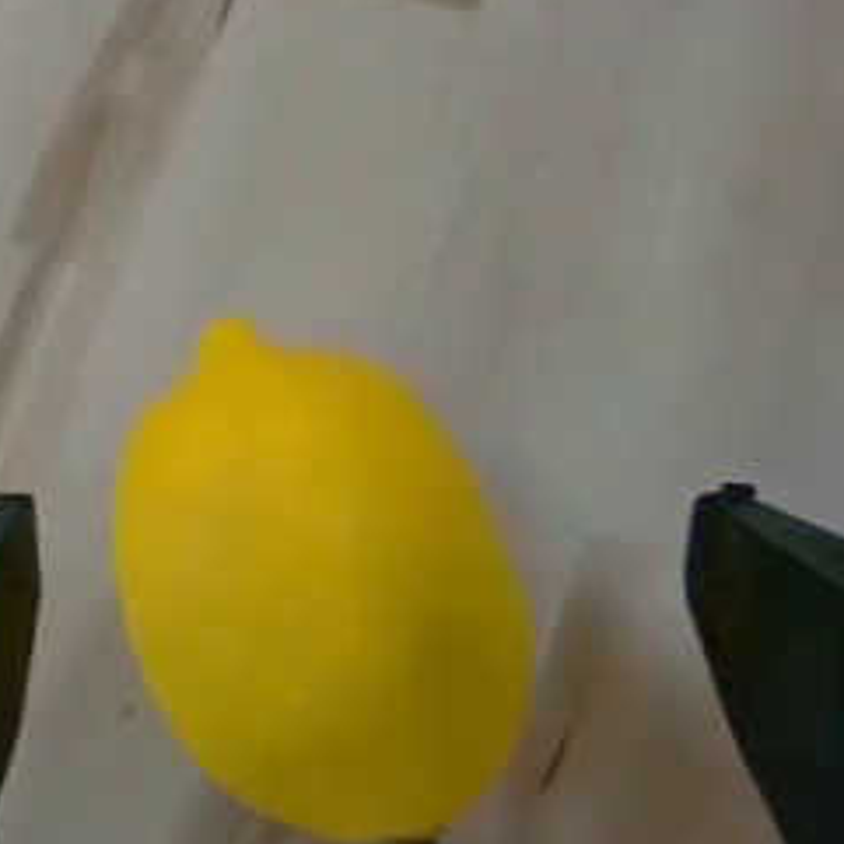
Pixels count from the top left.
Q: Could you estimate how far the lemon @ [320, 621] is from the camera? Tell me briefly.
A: In this image, the depth of the lemon @ [320, 621] is roughly 12.9 cm.
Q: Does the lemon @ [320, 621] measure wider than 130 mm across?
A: no
